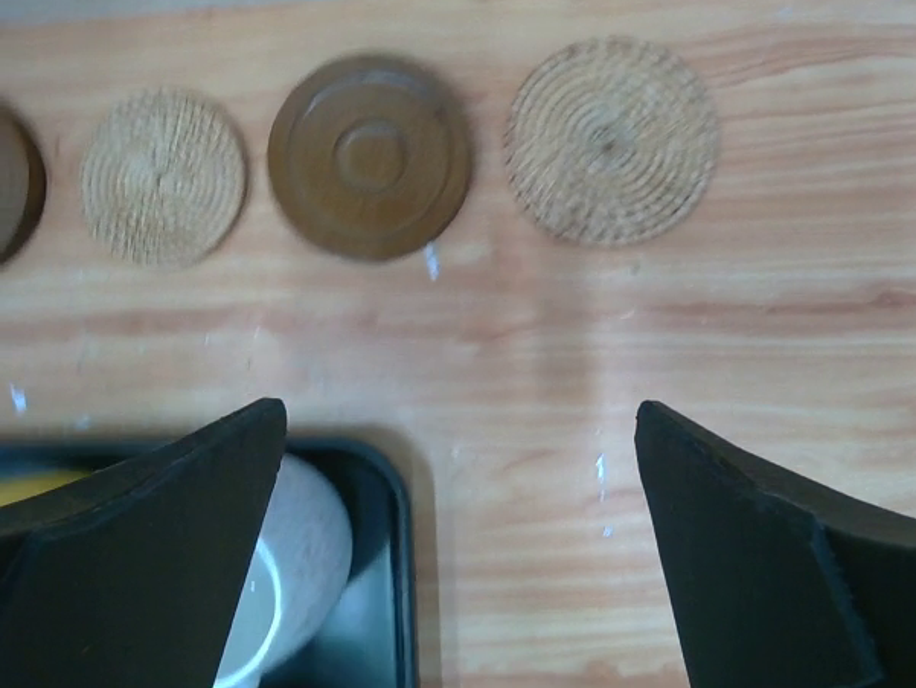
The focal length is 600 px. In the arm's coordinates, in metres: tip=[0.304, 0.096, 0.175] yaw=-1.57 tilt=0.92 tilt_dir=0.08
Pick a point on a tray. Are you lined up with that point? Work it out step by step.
Tray: at (357, 664)
Spot straight below the gripper: (500, 391)
Offset right in the picture: about -0.076 m
Offset up in the picture: about -0.146 m
Picture right, in the arm's axes = (cos(yaw), sin(yaw)) = (cos(-1.57), sin(-1.57)) = (0.001, -1.000)
Picture up, in the arm's axes = (-sin(yaw), cos(yaw)) = (1.000, 0.001)
Move = offset right * picture right + offset up * picture up = -0.076 * (0.001, -1.000) + (-0.146) * (1.000, 0.001) = (-0.146, 0.076) m
Goal = tip + move = (0.304, 0.096) + (-0.146, 0.076) = (0.158, 0.172) m
Distance to move = sqrt((-0.146)^2 + 0.076^2) = 0.165 m
Lined up (within 0.02 m)? 0.165 >= 0.02, so no
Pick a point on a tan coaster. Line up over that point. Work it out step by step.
Tan coaster: at (611, 141)
Spot straight below the gripper: (500, 391)
Offset right in the picture: about 0.057 m
Offset up in the picture: about 0.127 m
Picture right, in the arm's axes = (cos(yaw), sin(yaw)) = (cos(-1.57), sin(-1.57)) = (0.001, -1.000)
Picture up, in the arm's axes = (-sin(yaw), cos(yaw)) = (1.000, 0.001)
Move = offset right * picture right + offset up * picture up = 0.057 * (0.001, -1.000) + 0.127 * (1.000, 0.001) = (0.127, -0.057) m
Goal = tip + move = (0.304, 0.096) + (0.127, -0.057) = (0.431, 0.039) m
Distance to move = sqrt(0.127^2 + (-0.057)^2) = 0.139 m
Lined up before moving (within 0.02 m)? 0.139 >= 0.02, so no
